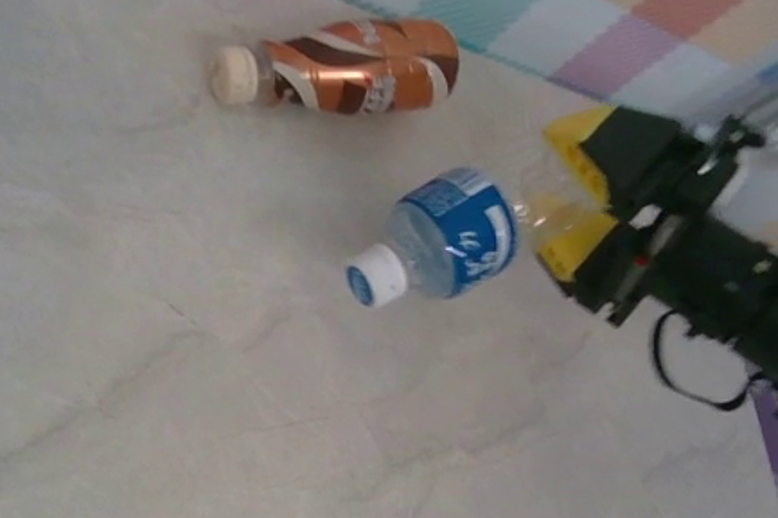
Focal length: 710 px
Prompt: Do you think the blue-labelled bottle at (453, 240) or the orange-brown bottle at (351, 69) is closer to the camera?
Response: blue-labelled bottle

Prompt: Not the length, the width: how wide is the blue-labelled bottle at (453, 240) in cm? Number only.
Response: 6.0

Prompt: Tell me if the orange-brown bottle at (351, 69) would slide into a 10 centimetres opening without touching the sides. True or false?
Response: True.

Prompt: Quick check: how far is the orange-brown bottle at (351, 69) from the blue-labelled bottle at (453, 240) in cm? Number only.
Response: 14.3

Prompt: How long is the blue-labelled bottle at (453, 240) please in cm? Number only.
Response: 9.6

